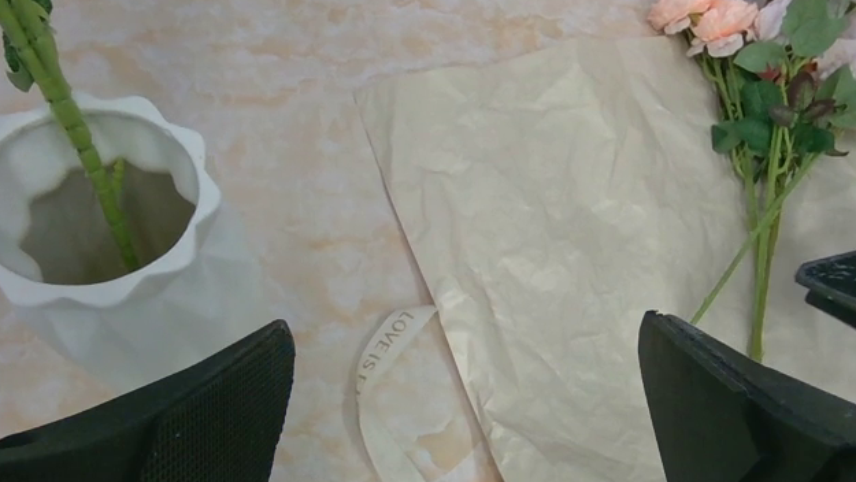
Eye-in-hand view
fingertips to the stem at pixel (18, 19) along approach axis (m) = 0.060
fingertip-to-vase distance (m) = 0.111
the stem at pixel (18, 19) left or right of hand = left
